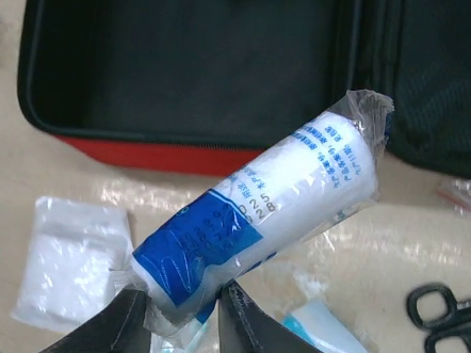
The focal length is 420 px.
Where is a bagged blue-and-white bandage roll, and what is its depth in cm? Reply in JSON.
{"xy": [314, 178], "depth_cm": 13.0}
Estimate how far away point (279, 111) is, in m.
0.327
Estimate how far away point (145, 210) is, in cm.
35.0
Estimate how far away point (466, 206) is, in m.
0.295
